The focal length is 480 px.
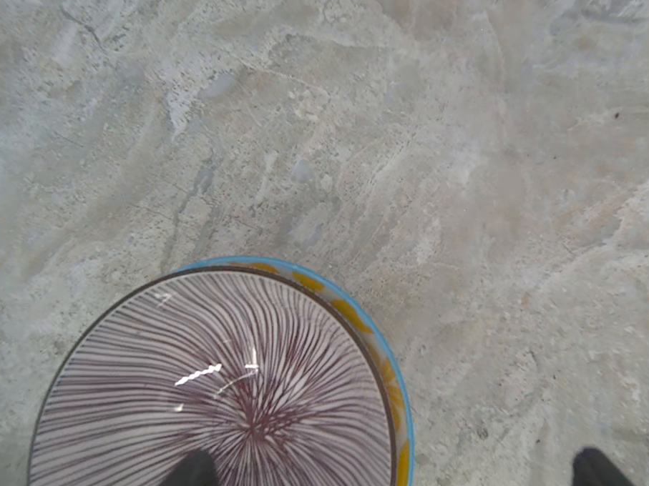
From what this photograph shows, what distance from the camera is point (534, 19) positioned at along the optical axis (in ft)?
0.737

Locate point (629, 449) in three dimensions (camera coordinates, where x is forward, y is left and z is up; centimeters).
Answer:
(20.0, -13.5, -8.5)

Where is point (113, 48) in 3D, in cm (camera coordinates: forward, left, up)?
(26.0, 10.6, 9.5)

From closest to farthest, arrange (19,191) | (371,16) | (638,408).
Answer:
1. (638,408)
2. (371,16)
3. (19,191)

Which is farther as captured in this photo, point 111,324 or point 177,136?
point 177,136

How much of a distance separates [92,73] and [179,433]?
180 mm

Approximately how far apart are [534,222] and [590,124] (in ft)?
0.180

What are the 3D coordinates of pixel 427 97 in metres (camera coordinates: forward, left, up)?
(0.230, -0.053, 0.068)

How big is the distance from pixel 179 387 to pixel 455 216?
13.2cm

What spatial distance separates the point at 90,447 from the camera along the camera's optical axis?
173mm

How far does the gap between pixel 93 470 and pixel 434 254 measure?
148mm

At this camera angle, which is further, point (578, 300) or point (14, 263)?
point (14, 263)

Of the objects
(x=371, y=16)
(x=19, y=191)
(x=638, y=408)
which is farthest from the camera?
(x=19, y=191)

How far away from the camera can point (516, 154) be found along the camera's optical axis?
8.66 inches

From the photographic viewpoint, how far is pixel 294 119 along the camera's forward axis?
24.0cm

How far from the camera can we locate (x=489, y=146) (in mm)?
223

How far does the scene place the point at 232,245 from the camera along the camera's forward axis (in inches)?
9.40

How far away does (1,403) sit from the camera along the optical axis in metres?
0.249

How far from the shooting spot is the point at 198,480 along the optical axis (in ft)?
0.305

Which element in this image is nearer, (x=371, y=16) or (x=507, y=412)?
(x=507, y=412)

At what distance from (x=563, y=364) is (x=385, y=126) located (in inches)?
5.25

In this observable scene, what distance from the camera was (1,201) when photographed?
0.260 meters
